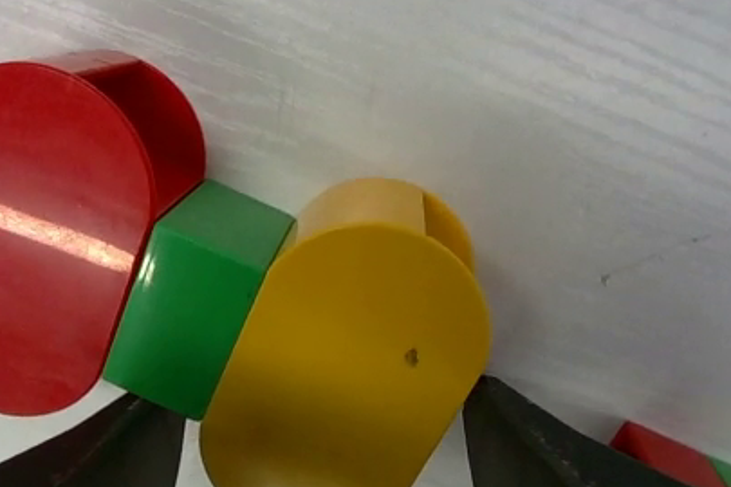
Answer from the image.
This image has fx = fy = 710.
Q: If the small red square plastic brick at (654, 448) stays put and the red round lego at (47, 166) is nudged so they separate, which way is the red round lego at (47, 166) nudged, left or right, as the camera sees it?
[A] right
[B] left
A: B
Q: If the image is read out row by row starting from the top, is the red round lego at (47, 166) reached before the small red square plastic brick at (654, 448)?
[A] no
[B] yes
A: B
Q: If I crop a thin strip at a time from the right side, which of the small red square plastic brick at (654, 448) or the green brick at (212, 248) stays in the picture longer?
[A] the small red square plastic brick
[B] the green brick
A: B
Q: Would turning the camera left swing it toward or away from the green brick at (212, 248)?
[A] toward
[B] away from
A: A
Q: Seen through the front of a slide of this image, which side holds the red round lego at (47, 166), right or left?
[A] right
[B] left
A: B
